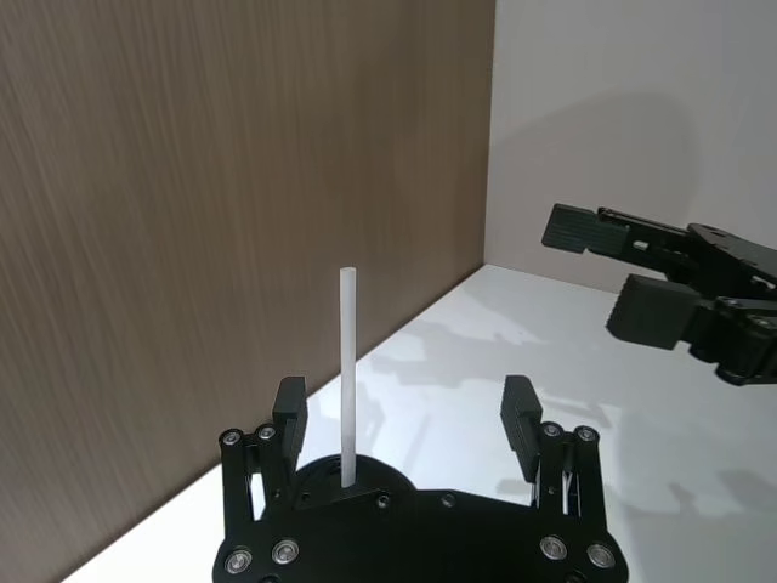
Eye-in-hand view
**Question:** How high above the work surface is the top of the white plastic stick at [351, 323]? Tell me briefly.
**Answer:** The top of the white plastic stick at [351, 323] is 20.3 cm above the work surface.

